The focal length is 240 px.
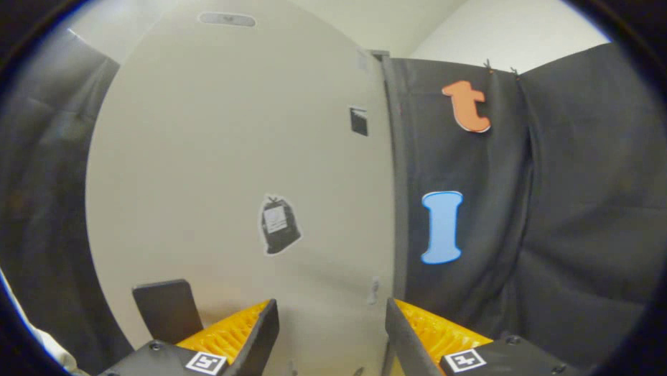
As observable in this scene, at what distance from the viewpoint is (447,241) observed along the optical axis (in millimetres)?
790

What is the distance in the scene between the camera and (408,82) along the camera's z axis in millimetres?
856

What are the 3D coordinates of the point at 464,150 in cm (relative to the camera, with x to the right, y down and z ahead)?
(50.1, -17.8, 80.2)

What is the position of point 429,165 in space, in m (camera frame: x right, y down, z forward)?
(0.355, -0.101, 0.822)

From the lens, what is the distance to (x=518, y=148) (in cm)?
74.9

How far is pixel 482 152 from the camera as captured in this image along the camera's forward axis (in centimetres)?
78.8

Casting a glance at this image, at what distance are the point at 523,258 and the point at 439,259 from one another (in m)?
0.416

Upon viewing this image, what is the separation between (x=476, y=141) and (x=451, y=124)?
12.3cm

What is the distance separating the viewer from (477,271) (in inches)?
29.87

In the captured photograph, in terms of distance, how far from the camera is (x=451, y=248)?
78.6cm

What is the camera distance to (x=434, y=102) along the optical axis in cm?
83.2

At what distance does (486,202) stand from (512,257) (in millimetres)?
318

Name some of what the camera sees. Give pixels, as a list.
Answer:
- cabinet door [231, 180]

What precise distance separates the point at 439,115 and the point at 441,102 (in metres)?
0.072

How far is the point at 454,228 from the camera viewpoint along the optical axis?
0.789m
